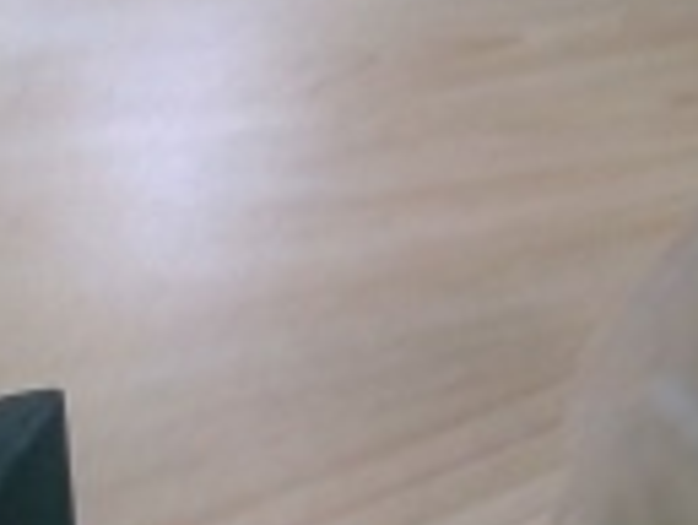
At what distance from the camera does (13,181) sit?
1.009ft

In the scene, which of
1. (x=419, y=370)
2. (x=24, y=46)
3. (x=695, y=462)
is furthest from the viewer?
(x=24, y=46)

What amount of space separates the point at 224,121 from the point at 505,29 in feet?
0.48

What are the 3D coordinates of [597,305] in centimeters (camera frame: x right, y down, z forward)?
(7.0, 1.2, 33.0)

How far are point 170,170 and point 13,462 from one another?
0.25 metres

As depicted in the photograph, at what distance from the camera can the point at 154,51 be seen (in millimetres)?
376

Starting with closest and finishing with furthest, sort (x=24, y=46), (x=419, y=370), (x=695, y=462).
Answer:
(x=695, y=462)
(x=419, y=370)
(x=24, y=46)

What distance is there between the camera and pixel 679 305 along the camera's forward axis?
0.17 metres

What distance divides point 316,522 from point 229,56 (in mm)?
189

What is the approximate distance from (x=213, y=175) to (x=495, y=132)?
10.5cm

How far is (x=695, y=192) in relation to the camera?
39.5 centimetres

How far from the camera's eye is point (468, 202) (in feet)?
1.16

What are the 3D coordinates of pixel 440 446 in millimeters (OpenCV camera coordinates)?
(21, 43, 269)

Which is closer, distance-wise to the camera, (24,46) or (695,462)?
(695,462)

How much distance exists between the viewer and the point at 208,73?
374mm

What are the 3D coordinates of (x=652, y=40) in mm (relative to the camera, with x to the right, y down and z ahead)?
(123, -89, 484)

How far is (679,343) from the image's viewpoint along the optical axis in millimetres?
170

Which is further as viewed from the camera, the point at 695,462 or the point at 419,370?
the point at 419,370

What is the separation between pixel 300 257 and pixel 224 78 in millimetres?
85

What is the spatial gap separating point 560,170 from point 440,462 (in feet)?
0.48

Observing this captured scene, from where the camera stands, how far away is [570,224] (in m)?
0.36

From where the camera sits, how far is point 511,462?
27.0 cm
